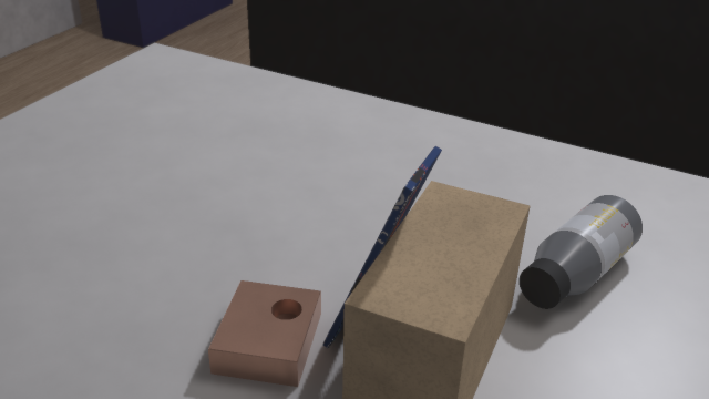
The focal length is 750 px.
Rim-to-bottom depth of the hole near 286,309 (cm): 1.2
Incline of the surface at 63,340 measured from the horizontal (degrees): 0
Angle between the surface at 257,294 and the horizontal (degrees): 0
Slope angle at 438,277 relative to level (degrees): 0
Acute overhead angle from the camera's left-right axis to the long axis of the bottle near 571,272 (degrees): 47
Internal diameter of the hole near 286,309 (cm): 1.9
